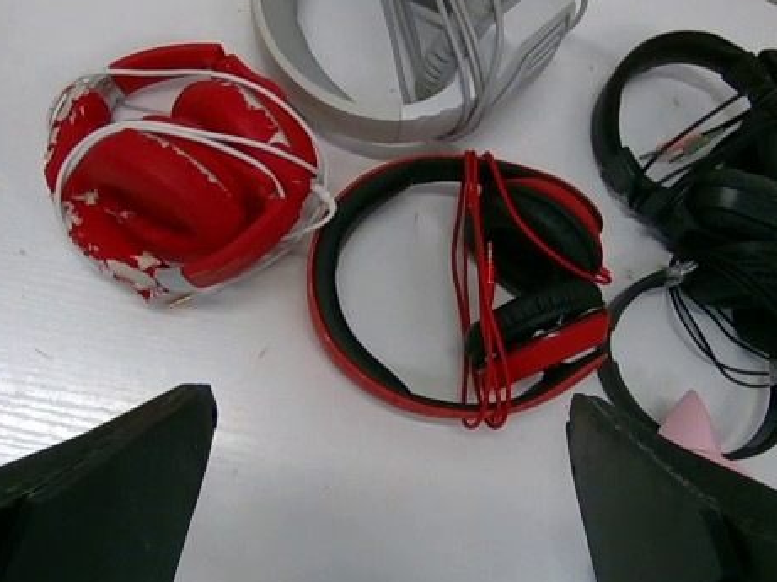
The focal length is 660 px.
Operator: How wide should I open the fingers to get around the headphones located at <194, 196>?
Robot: 131 mm
